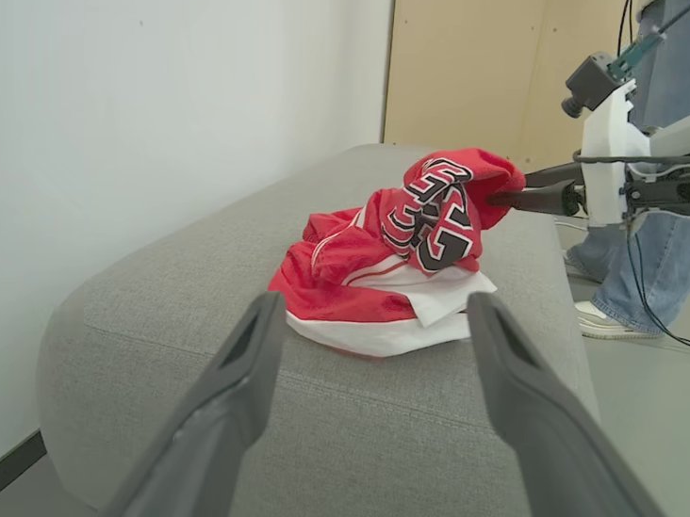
**When you look at this photo, can you tell me which of the two, the spot at pixel [527, 64] or the jersey at [433, 216], is positioned farther away from the camera that took it?**
the spot at pixel [527, 64]

**When you look at this photo, can you tell me which of the two, the spot at pixel [190, 8] or the spot at pixel [531, 423], is positioned farther away from the camera that took it?**
the spot at pixel [190, 8]

**When you look at this photo, can you tell me which of the two, the spot at pixel [175, 158] or the spot at pixel [375, 342], is positioned farther away from the camera that took it?**
the spot at pixel [175, 158]

**When you look at this photo, can you tell me which of the two, the spot at pixel [127, 69] or the spot at pixel [349, 312], is positioned farther away from the camera that took it?**
the spot at pixel [127, 69]

